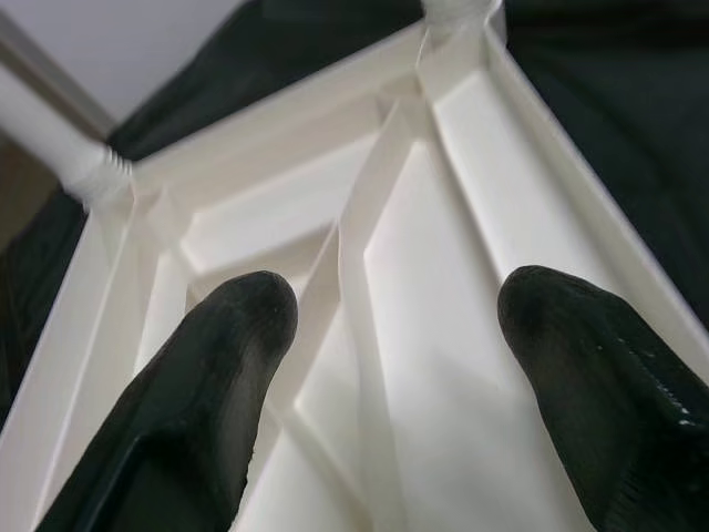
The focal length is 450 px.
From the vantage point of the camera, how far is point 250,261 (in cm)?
26.7

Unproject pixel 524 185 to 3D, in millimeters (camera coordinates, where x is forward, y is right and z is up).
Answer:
(211, 77, 37)

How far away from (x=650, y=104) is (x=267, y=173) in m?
0.226

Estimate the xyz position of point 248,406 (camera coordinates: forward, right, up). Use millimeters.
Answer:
(77, -19, -24)

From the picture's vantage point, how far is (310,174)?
0.293 meters

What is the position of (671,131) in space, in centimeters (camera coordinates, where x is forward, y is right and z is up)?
(21.3, 14.8, 6.3)

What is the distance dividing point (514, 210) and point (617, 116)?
0.084 m

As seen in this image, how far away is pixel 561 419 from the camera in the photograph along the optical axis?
0.078 metres

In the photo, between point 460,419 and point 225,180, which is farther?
point 225,180

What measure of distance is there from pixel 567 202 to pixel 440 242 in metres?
0.058

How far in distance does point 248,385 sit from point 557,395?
0.176 feet

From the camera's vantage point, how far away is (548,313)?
81mm

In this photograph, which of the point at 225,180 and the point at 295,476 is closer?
the point at 295,476

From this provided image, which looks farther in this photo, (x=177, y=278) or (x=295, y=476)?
(x=177, y=278)

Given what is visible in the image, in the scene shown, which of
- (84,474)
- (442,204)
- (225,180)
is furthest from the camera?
(225,180)

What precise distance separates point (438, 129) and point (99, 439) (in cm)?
24.2

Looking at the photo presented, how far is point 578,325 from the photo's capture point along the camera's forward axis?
7.1cm

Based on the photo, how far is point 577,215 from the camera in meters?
0.187

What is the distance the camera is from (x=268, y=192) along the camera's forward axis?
11.83 inches

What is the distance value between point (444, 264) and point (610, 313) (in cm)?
13.6

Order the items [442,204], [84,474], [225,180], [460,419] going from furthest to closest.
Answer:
[225,180]
[442,204]
[460,419]
[84,474]

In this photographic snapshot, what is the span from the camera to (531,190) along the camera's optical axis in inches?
8.18

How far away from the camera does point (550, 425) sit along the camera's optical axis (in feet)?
0.272
